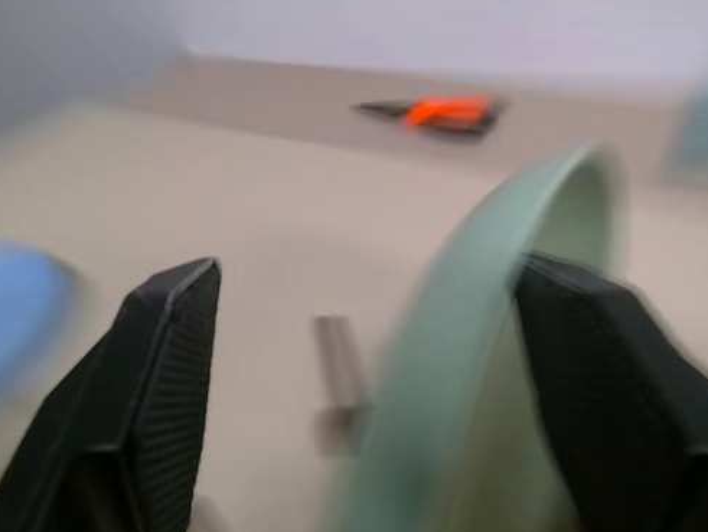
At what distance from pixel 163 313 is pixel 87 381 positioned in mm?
12

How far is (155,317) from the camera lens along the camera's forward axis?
0.072 m

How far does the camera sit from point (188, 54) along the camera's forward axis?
860 mm

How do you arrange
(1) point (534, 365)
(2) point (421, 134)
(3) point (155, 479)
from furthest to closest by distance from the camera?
(2) point (421, 134), (1) point (534, 365), (3) point (155, 479)

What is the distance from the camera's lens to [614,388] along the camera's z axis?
7.2cm

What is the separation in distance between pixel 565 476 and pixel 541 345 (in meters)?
0.019

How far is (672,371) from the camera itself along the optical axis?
2.71 inches

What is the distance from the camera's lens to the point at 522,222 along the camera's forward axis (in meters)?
0.104

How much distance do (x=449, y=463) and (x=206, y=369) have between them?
1.54 inches

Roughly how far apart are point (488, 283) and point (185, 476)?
5.6cm

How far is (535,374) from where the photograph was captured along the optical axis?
9.3 cm

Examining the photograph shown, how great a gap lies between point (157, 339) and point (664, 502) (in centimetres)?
6.1

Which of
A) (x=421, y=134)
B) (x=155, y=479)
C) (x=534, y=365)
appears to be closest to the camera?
(x=155, y=479)

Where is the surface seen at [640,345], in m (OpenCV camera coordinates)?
(0.034, 0.009, 0.071)

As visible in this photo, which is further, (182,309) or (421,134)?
(421,134)

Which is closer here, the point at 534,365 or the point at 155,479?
the point at 155,479

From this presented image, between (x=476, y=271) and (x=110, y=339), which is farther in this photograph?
(x=476, y=271)

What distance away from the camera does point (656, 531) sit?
0.224ft

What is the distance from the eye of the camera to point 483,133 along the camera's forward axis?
0.529 metres

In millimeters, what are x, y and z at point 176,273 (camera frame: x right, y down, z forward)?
(-27, 1, 86)

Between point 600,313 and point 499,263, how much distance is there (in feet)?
0.083

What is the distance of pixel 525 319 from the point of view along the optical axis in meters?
0.097

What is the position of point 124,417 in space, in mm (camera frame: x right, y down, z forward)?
(-25, 16, 60)
